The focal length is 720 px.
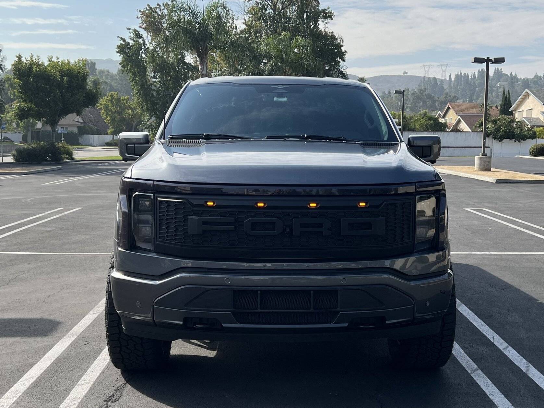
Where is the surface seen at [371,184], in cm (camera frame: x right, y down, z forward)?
(59, -12, 428)

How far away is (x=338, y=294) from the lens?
13.5 ft

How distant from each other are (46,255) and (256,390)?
646 cm

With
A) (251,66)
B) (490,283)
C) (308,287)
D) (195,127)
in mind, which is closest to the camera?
(308,287)

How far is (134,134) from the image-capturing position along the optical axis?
20.5ft

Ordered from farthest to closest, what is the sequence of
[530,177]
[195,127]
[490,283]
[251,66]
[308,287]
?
[251,66] → [530,177] → [490,283] → [195,127] → [308,287]

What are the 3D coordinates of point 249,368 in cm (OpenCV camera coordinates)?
(-16, 120, 525)

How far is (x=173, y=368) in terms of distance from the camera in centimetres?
527

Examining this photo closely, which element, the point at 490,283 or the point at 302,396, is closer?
the point at 302,396

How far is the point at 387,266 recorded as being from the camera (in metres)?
4.23

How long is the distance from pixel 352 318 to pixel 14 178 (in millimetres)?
29520

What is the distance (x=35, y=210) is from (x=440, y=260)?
45.9 feet

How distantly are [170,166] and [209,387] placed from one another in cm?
152

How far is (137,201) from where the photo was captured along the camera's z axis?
4420 millimetres

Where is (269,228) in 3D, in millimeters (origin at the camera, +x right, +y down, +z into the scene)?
(-11, 144, 4224)

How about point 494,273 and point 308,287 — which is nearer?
point 308,287

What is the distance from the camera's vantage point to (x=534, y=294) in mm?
7775

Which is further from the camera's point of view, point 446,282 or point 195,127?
point 195,127

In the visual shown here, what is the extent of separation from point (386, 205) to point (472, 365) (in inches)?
68.9

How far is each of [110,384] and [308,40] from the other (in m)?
62.5

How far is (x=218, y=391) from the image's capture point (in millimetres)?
4776

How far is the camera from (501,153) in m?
65.3

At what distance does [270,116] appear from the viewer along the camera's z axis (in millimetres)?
5793
